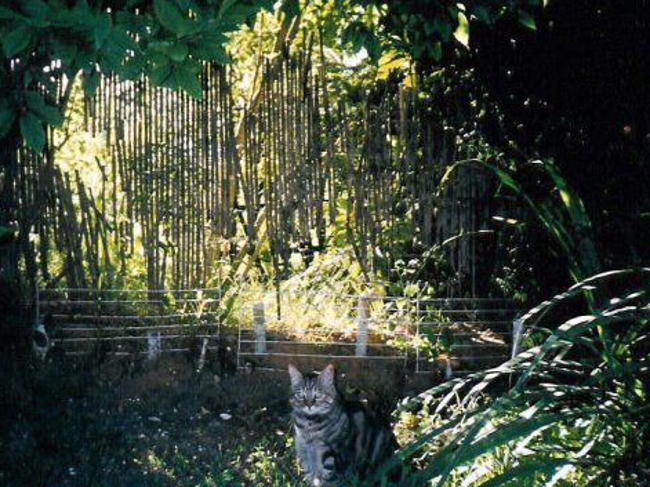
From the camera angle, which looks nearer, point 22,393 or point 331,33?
point 22,393

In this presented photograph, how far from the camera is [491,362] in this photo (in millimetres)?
5784

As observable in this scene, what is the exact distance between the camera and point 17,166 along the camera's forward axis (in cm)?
505

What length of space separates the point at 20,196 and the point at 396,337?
2.42 metres

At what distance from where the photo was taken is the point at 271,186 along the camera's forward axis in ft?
18.6

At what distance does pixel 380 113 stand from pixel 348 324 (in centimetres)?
138

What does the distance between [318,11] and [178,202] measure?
1466mm

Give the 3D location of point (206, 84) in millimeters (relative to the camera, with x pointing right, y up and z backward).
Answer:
(-721, 964, -5555)

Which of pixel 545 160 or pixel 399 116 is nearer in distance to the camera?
pixel 545 160

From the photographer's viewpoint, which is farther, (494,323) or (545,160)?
(494,323)

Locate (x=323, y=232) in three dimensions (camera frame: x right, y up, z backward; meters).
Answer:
(-0.01, 0.07, -5.73)

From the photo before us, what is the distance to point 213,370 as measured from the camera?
565cm

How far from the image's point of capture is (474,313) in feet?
19.1

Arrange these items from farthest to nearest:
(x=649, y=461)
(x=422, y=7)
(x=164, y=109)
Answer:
(x=164, y=109) > (x=422, y=7) > (x=649, y=461)

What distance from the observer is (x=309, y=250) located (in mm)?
5953

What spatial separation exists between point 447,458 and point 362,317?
5.79ft

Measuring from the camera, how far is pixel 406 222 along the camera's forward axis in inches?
227

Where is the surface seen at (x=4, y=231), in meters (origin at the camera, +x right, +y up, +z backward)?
(-1.25, 0.05, -3.56)

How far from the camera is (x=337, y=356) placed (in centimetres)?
575

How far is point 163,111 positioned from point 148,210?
1.97 feet

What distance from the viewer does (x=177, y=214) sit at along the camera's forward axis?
18.2ft

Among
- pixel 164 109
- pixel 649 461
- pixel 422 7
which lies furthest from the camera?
pixel 164 109

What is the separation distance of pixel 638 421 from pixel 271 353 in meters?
2.59
